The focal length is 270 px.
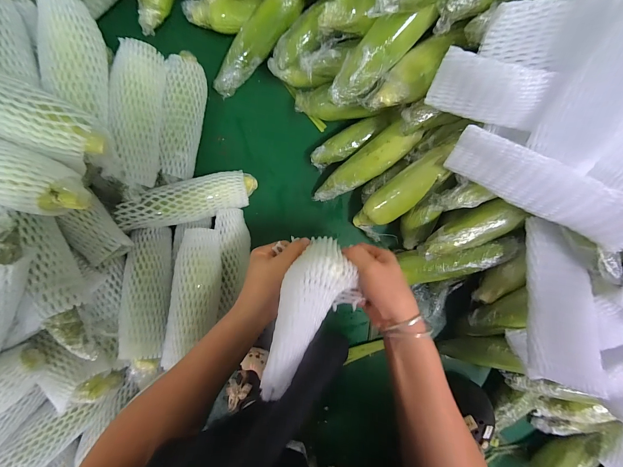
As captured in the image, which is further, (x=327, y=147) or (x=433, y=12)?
(x=327, y=147)

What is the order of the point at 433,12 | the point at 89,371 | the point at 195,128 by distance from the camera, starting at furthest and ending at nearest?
1. the point at 195,128
2. the point at 89,371
3. the point at 433,12

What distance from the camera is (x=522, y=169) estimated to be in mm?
314

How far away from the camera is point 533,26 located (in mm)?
270

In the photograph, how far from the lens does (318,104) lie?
1.519ft

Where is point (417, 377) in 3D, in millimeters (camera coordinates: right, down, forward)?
(109, 149, 282)

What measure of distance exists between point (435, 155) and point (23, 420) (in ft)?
2.325

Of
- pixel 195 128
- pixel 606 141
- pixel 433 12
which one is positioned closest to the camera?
pixel 606 141

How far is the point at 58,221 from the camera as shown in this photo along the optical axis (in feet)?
1.208

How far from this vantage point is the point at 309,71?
0.435 meters

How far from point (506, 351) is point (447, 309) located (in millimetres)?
113

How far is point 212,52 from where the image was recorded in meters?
0.517

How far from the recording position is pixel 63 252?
35.4 centimetres

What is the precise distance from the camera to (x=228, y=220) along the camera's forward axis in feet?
1.513

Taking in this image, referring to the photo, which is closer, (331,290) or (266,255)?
(331,290)

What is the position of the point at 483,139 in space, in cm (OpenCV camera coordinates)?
(20.1, -11.0, 31.9)

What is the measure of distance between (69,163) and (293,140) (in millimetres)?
329

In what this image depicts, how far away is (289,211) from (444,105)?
0.300 metres

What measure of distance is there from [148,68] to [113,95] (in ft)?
0.212

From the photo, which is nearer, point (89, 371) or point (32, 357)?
point (32, 357)

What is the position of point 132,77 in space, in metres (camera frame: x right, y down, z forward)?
(-0.262, -0.228, 0.397)

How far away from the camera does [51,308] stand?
0.315m

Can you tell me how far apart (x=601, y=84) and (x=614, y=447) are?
56.9 cm
